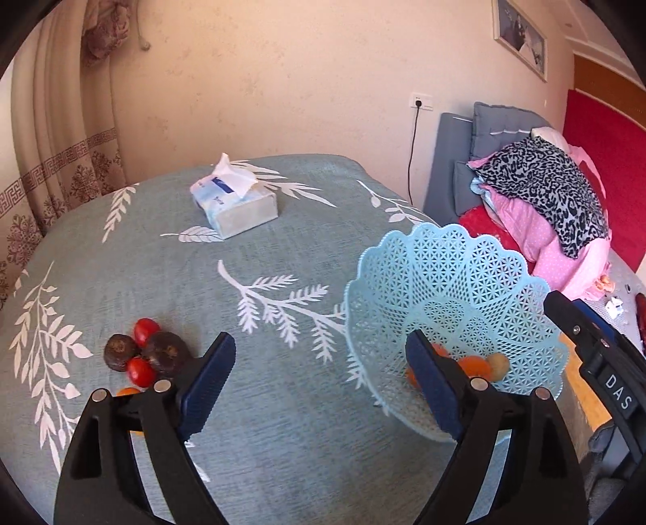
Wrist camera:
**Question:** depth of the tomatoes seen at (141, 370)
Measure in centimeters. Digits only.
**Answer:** 15.4

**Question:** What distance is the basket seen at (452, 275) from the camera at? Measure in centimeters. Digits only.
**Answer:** 24.9

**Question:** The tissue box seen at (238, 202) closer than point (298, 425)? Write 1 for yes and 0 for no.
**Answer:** 0

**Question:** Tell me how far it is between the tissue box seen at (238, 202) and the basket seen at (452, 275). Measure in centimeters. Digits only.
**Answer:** 27.3

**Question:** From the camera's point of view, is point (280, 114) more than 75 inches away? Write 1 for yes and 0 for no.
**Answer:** 0

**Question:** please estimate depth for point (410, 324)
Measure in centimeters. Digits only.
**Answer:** 22.4

